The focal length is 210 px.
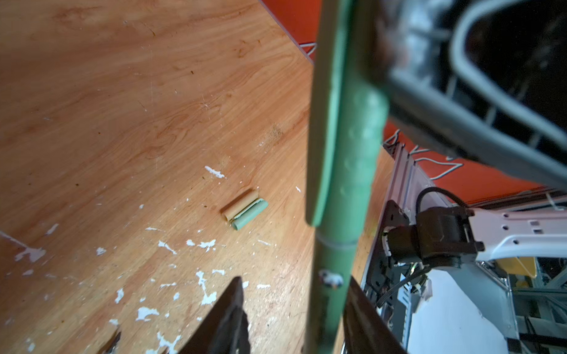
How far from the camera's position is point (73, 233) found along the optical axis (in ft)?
0.685

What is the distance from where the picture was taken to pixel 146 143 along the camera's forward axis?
26.5 cm

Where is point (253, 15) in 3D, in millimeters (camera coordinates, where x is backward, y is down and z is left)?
(-456, -342, 68)

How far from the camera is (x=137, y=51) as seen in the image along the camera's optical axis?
0.297m

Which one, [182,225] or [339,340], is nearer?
[339,340]

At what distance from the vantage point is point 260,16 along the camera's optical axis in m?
0.468

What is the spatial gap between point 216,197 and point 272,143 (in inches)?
5.27

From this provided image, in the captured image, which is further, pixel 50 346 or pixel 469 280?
pixel 469 280

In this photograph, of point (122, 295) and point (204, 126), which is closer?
point (122, 295)

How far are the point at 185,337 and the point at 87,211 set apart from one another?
158mm

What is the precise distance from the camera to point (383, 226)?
1.417 ft

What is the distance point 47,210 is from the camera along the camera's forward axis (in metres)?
0.205

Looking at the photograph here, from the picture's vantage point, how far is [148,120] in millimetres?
275

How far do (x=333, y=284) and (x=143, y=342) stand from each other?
0.794ft

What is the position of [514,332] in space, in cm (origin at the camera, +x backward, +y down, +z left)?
(-56.0, 40.1, -63.5)

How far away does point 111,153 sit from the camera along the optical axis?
0.800 ft

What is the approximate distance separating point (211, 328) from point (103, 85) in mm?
320

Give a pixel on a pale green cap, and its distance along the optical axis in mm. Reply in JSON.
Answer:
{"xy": [249, 216], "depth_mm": 289}
